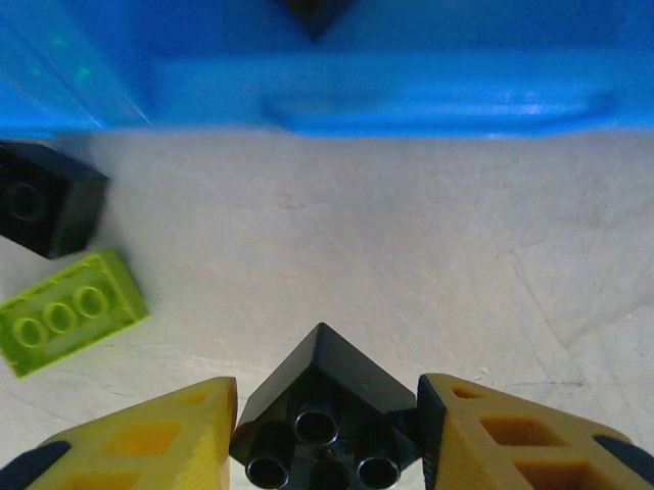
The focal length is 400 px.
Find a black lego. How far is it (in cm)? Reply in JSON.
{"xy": [325, 393], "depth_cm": 8.3}
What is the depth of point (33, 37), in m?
0.075
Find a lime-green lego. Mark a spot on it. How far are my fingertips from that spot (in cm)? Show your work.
Where the fingertips would meet: pixel (328, 397), depth ≈ 9.3 cm
Lime-green lego: pixel (66, 311), depth ≈ 15.9 cm
Forward = object depth - fingertip depth = 15.9 - 9.3 = 6.6 cm
Right of the fingertips ≈ -10.4 cm
Down from the fingertips ≈ -0.9 cm
Straight-line distance = sqrt(forward^2 + right^2 + down^2) = sqrt(6.6^2 + (-10.4)^2 + (-0.9)^2) = 12.4 cm
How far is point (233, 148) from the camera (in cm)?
14.9
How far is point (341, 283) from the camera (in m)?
0.154
